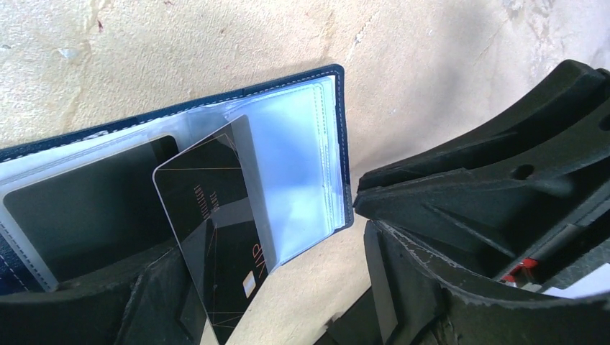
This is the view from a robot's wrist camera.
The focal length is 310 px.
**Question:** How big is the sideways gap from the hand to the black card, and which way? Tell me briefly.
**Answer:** About 3.2 cm left.

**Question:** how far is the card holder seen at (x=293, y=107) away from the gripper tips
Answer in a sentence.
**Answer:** I estimate 5.8 cm.

